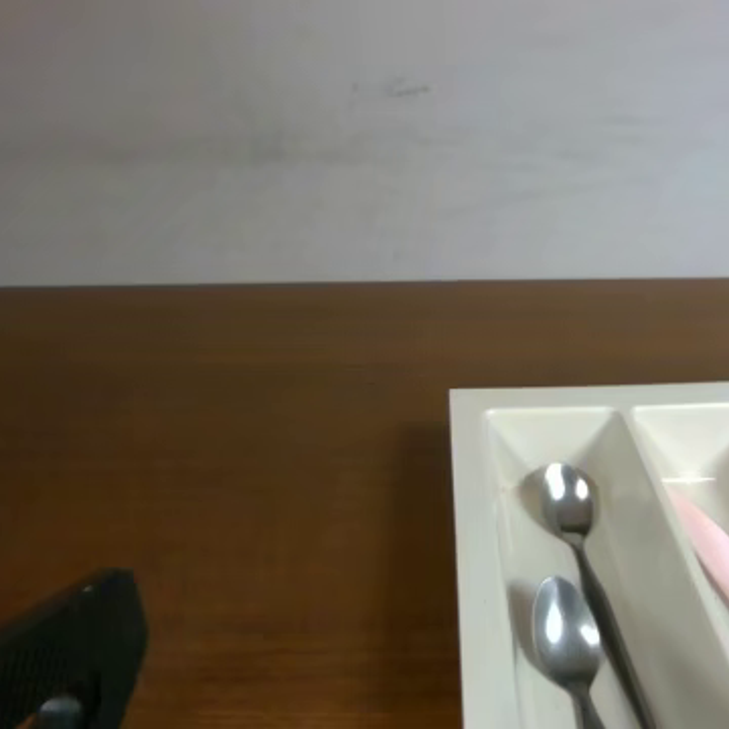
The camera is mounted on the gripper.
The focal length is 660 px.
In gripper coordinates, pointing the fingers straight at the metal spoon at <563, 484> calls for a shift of 54 millimetres to the right and 133 millimetres down.
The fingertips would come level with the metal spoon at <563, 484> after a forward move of 208 millimetres.
